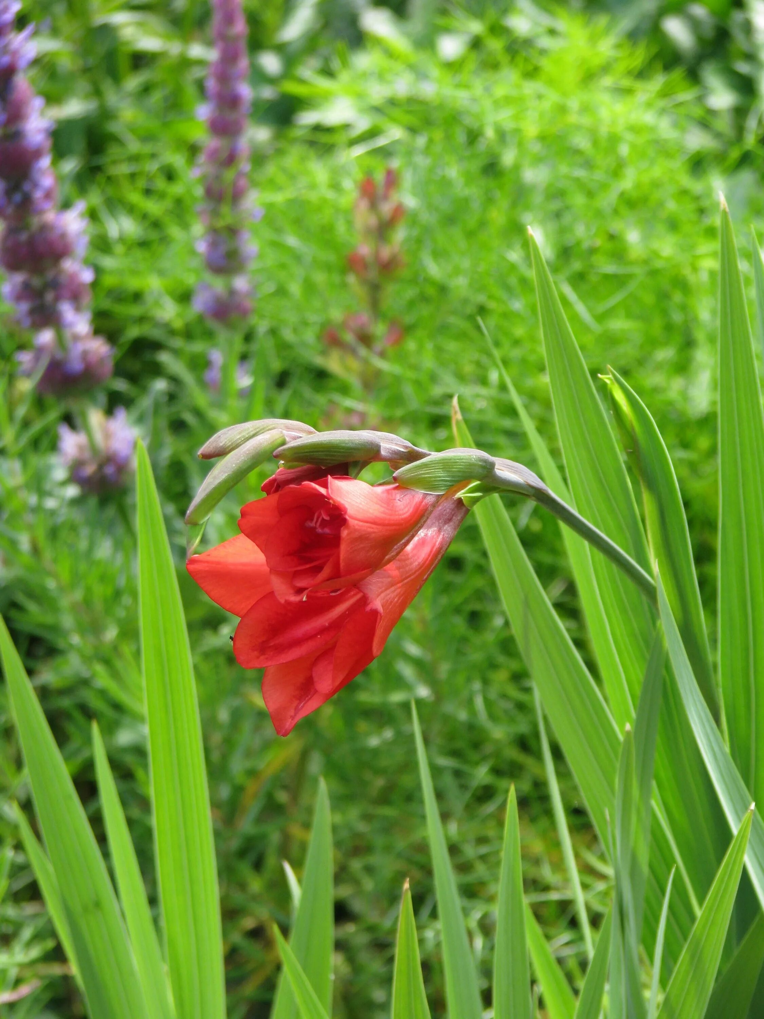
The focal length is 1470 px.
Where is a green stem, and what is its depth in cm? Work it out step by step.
Position in the image: (598, 541)
Endpoints: (534, 488), (657, 593)
Apparent size = sqrt((657 - 534)^2 + (593 - 488)^2) = 162 px
Physical size ≈ 4.3 cm
Depth = focal length * physical size / apparent size = 1470 * 4.3 / 162 = 39.0 cm
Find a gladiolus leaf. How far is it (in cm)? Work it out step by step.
Position in the image: (628, 608)
Endpoints: (531, 242), (684, 940)
Apparent size = sqrt((684 - 531)^2 + (940 - 242)^2) = 715 px
Physical size ≈ 22.9 cm
Depth = focal length * physical size / apparent size = 1470 * 22.9 / 715 = 47.1 cm
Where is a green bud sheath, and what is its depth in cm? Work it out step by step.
Position in the image: (249, 433)
Endpoints: (199, 450), (314, 428)
Apparent size = sqrt((314 - 199)^2 + (450 - 428)^2) = 117 px
Physical size ≈ 2.9 cm
Depth = focal length * physical size / apparent size = 1470 * 2.9 / 117 = 36.4 cm
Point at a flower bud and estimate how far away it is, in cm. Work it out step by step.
Position in the image: (349, 449)
Endpoints: (276, 451), (423, 449)
Apparent size = sqrt((423 - 276)^2 + (451 - 449)^2) = 147 px
Physical size ≈ 3.5 cm
Depth = focal length * physical size / apparent size = 1470 * 3.5 / 147 = 35.0 cm
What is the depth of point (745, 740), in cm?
46.9
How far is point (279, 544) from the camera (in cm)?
35.1
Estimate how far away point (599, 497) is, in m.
0.47
